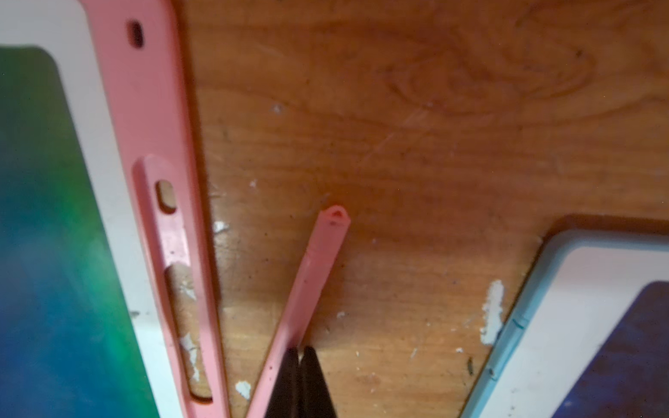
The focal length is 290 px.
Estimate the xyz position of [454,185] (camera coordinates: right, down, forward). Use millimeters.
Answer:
(31, -6, 80)

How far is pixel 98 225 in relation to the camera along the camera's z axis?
2.76 inches

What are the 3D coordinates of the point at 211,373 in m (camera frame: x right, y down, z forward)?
(-0.043, 0.053, 0.097)

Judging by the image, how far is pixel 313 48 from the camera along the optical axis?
6.2 cm

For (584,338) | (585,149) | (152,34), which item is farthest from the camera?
(584,338)

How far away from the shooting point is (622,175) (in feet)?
0.28

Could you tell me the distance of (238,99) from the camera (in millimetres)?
64

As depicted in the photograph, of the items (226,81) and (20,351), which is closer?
(226,81)

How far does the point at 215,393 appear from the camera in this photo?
0.10 metres

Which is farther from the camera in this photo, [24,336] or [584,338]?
[584,338]

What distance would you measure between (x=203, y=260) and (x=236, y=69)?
4.8cm

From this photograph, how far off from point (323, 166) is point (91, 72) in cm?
5.5

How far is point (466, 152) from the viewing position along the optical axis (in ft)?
0.25

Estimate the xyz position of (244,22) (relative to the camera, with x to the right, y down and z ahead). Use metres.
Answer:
(-0.019, -0.037, 0.058)

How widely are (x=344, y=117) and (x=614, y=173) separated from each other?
7.2 centimetres

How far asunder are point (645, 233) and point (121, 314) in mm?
155

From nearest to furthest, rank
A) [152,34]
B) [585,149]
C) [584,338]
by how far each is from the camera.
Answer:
[152,34]
[585,149]
[584,338]

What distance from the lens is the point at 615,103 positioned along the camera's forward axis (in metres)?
0.08

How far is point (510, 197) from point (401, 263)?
0.109ft

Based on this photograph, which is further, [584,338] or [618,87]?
[584,338]

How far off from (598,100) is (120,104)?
11.0 centimetres

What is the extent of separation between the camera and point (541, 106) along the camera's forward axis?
74 mm

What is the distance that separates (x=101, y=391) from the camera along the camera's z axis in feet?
0.31
